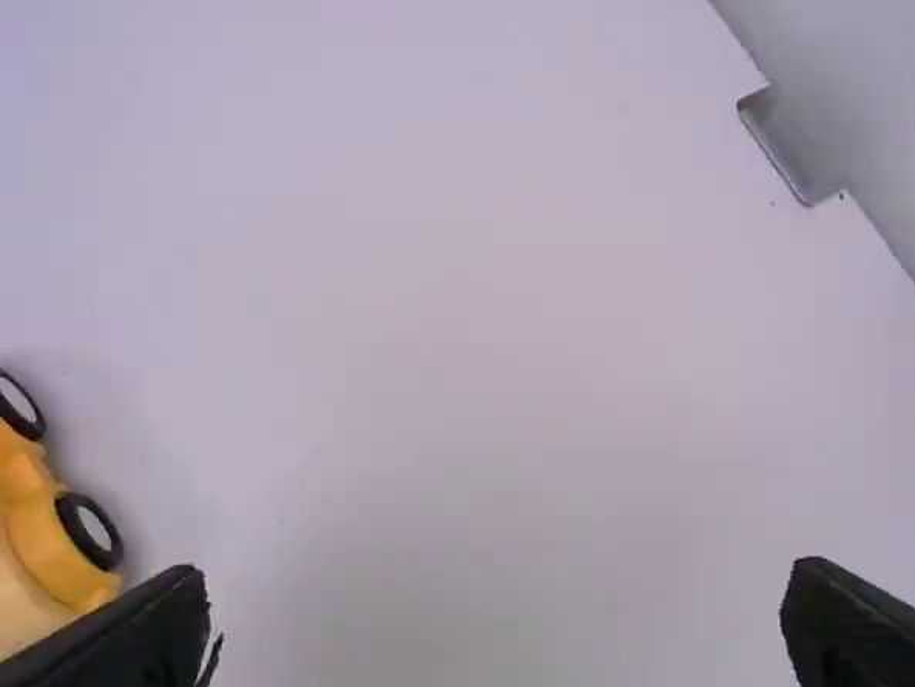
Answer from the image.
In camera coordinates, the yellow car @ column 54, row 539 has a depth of 16.7 centimetres.
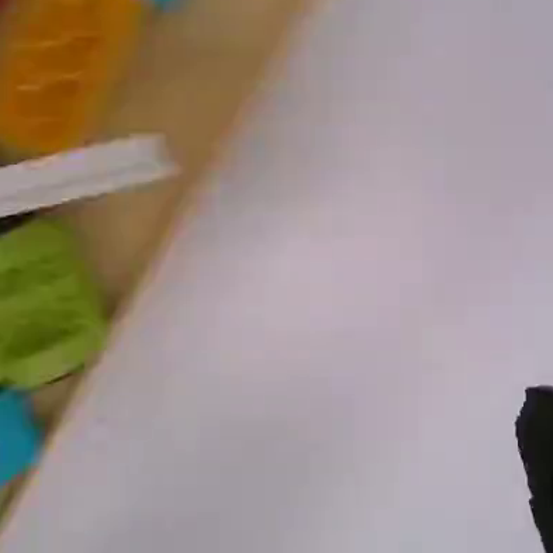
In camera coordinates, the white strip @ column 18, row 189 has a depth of 17.4 centimetres.
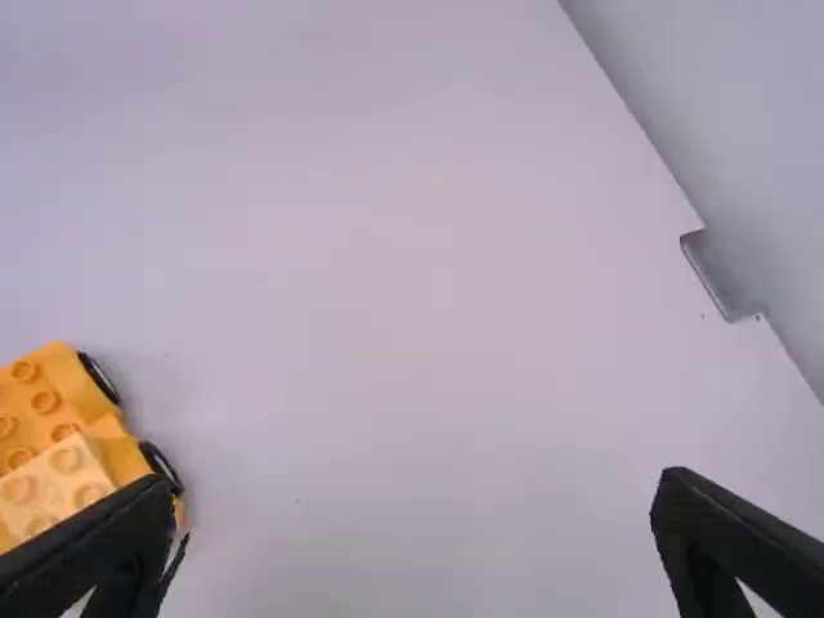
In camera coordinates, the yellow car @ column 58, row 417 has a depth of 20.0 centimetres.
